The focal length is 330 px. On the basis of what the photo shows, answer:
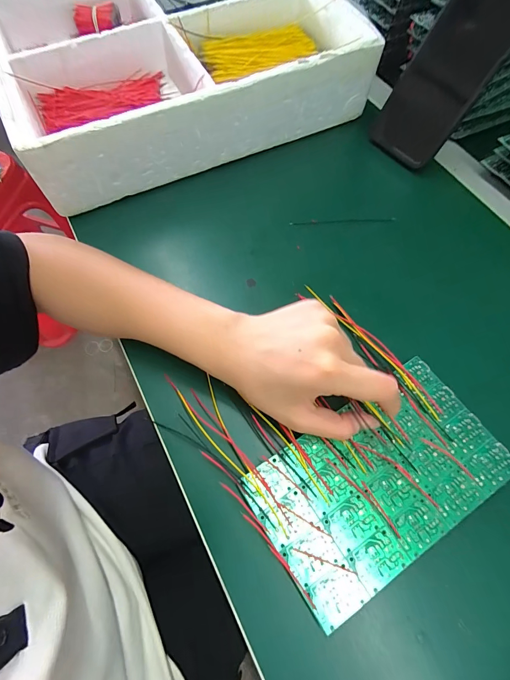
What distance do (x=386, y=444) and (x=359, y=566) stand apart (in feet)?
0.266

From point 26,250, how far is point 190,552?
1.101ft

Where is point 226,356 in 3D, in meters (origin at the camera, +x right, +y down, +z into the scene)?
(-0.021, 0.012, 0.234)

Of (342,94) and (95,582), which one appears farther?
(342,94)

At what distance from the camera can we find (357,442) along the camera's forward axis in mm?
247

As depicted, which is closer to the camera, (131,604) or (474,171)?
(131,604)

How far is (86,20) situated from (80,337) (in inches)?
34.14

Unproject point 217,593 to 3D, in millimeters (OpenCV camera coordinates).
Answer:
(-41, 267, 345)

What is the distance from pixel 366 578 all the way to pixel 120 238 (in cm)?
40.1

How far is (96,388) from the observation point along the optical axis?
1.052 metres

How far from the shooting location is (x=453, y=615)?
0.249 metres

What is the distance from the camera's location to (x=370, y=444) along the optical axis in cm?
24.7

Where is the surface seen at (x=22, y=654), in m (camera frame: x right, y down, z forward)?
(-0.134, 0.182, 0.184)

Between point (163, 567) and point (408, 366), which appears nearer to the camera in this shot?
point (408, 366)

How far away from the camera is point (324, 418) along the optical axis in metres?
0.223

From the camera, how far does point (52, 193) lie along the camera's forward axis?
0.322m

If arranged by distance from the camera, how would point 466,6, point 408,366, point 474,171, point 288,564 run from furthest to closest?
point 474,171 → point 466,6 → point 408,366 → point 288,564

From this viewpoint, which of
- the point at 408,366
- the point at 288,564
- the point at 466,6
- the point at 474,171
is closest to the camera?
the point at 288,564

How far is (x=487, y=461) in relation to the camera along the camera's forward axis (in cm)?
24.3

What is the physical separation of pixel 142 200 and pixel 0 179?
2.312 ft

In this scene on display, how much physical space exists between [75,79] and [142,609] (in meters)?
0.566

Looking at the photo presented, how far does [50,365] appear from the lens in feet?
3.639

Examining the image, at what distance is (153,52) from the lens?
1.236ft
